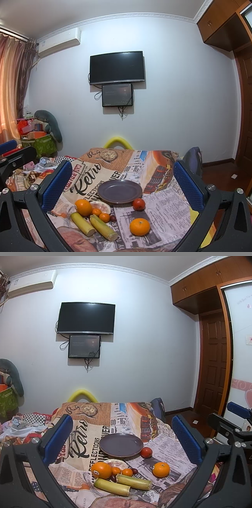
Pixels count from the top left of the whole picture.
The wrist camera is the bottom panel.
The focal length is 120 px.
**Is the television at pixel (86, 317) out past 0.6 m from the camera? Return JSON.**
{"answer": true}

**Calculate the distance from pixel (122, 377) to the dark purple plate at pixel (121, 444). Use m. Return JSON.**
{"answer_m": 1.19}

**Tell me the distance between the red tomato at pixel (146, 452) and the newspaper-print tablecloth at pixel (87, 434). Use m. Return JSON.**
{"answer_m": 0.30}

**Which is the far one, the red tomato at pixel (146, 452) or the brown door at pixel (213, 364)? Return JSON.**
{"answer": "brown door"}

**Which of the dark purple plate at pixel (121, 444) or pixel (120, 286) is the shorter distance from the camera? Return JSON.**
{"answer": "dark purple plate at pixel (121, 444)"}

**What distance is pixel (159, 360) from the camera at (m)? Return JSON.**
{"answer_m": 1.78}

**I'd like the distance from the camera to the newspaper-print tablecloth at pixel (87, 434). Use m. Return JSON.**
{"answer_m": 0.54}

**How far from the camera would you say pixel (116, 431) is (m)? Return JSON.**
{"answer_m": 0.61}

